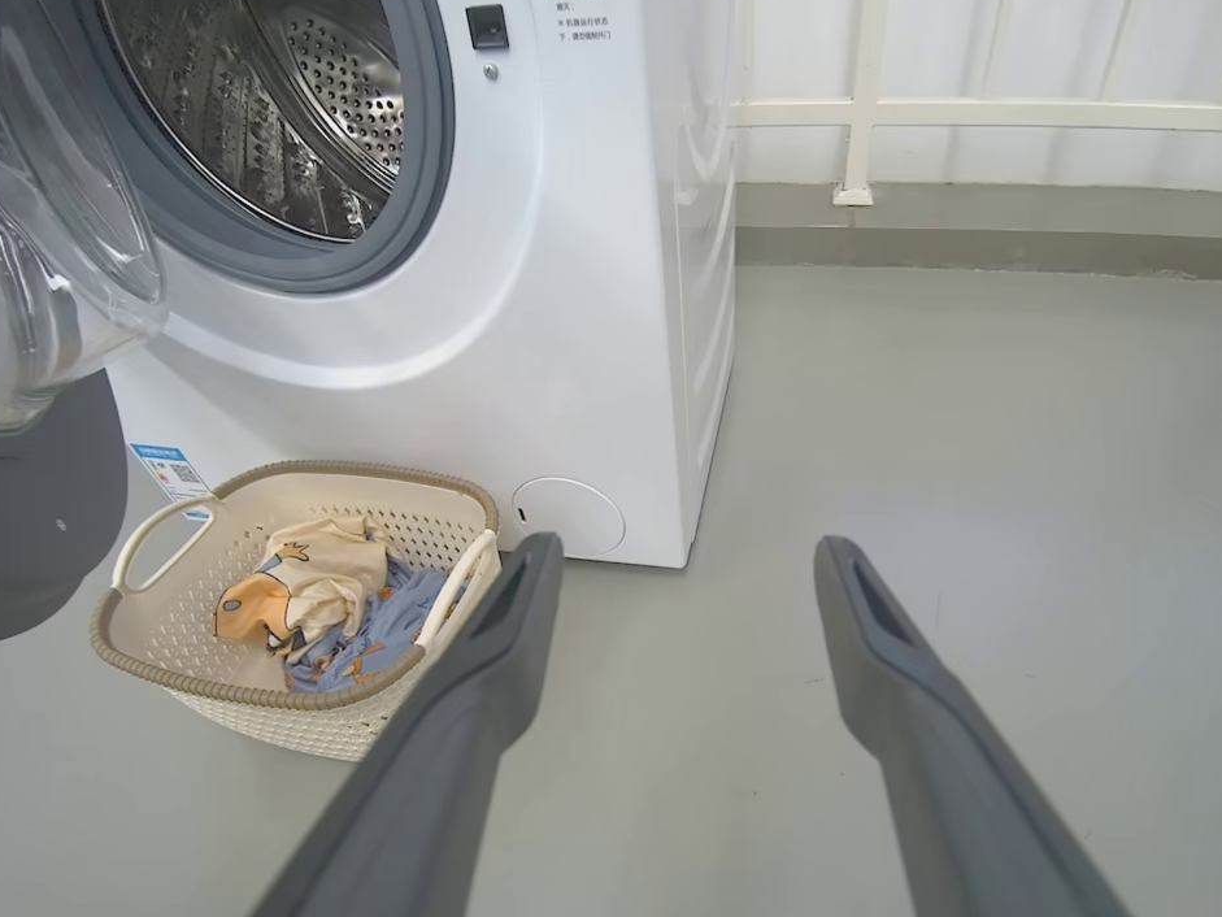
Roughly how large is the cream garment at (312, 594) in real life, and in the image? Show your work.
Physical span ≈ 9.4 cm
Edge pixels: (267, 558), (357, 630)
Span in the image = √((357 - 267)² + (630 - 558)²) = 115 px
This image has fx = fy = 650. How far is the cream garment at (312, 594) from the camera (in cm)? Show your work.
Depth = focal length × physical span / span in the image = 650 × 9.4 / 115 = 53.1 cm
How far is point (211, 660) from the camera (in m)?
0.541
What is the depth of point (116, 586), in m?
0.481
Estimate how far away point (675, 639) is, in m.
0.567
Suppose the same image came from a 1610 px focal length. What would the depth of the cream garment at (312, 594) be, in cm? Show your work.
Depth = focal length × physical span / span in the image = 1610 × 9.4 / 115 = 131.6 cm
